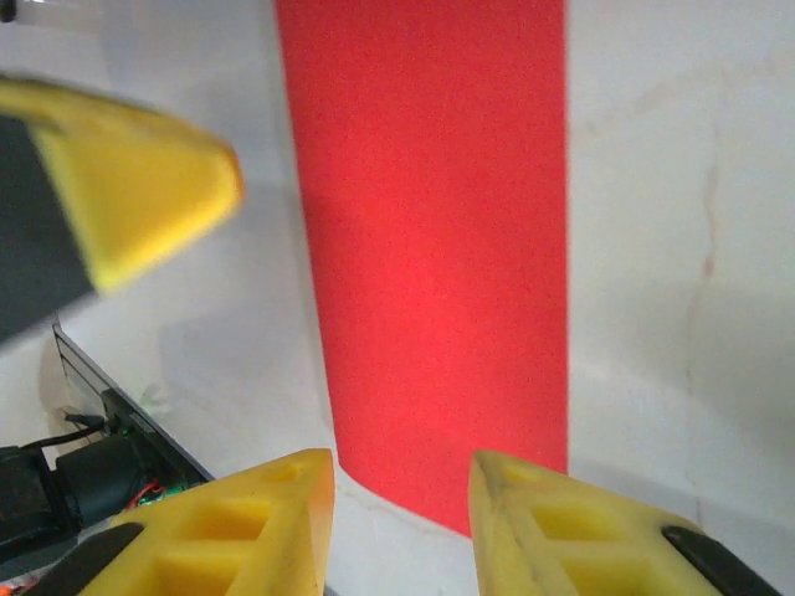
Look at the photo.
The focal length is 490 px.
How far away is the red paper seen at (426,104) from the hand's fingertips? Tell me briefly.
The separation between the fingertips and the red paper seen at (426,104) measures 0.093 meters.
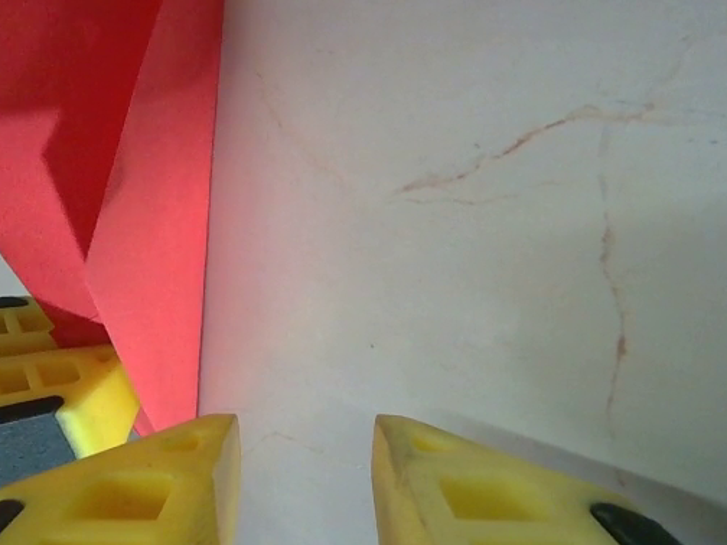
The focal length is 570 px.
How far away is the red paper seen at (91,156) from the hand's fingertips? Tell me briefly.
The separation between the fingertips and the red paper seen at (91,156) measures 0.075 meters.
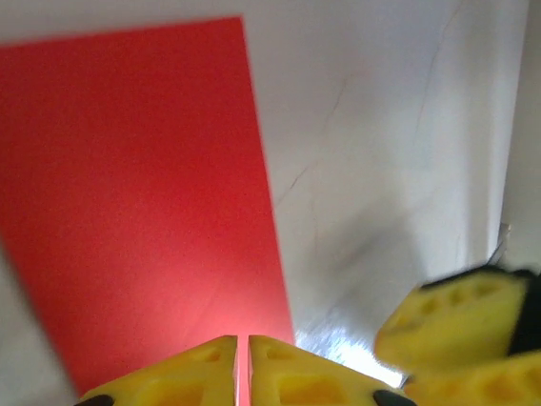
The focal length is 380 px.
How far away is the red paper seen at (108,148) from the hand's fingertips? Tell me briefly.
The separation between the fingertips and the red paper seen at (108,148) measures 0.066 meters.
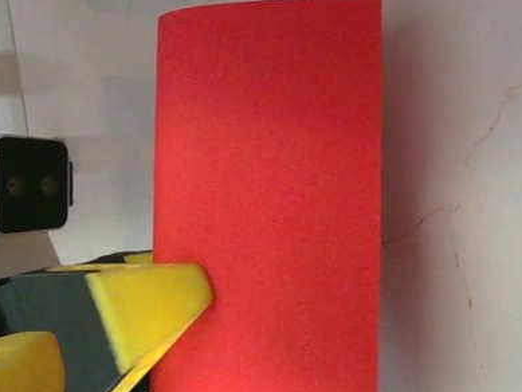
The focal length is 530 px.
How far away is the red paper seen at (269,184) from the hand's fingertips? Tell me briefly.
The separation between the fingertips and the red paper seen at (269,184) measures 0.092 meters.
